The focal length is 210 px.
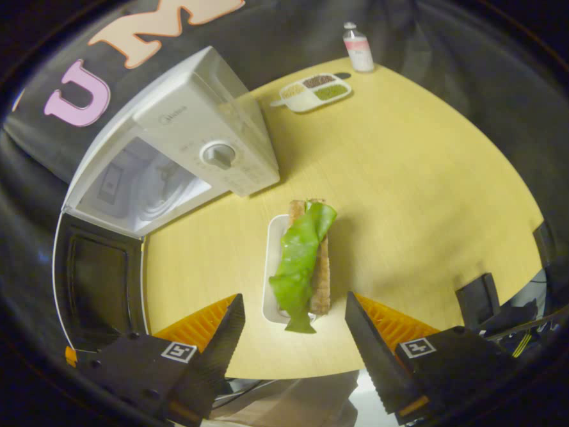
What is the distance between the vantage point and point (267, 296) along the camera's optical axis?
250 mm

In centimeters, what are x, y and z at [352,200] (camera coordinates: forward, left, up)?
(29.5, -10.2, 2.3)

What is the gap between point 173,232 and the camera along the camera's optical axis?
430mm

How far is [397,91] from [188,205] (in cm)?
53.9

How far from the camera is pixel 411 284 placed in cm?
21.7

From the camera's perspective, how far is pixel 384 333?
83 millimetres

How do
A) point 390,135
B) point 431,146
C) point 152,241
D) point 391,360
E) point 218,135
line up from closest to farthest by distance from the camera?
1. point 391,360
2. point 218,135
3. point 431,146
4. point 390,135
5. point 152,241

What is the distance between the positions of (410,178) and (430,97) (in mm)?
258

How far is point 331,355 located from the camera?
0.714 ft

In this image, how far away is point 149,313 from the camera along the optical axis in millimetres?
379

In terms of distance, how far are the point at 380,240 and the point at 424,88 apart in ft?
2.71

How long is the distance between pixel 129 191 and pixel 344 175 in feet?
1.78

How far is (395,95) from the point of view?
0.33 meters

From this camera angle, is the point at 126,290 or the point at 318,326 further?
the point at 126,290

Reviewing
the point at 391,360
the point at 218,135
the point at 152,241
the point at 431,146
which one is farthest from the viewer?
the point at 152,241

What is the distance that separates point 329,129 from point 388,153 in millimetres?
128

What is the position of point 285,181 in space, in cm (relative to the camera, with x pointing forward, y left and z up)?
(35.6, -0.2, 6.3)

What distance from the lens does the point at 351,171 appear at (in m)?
0.31

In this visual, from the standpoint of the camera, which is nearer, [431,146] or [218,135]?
[218,135]

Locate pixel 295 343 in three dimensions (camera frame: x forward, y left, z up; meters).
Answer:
(0.245, -0.014, -0.216)

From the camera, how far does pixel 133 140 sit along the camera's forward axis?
0.667ft

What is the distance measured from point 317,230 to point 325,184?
168mm
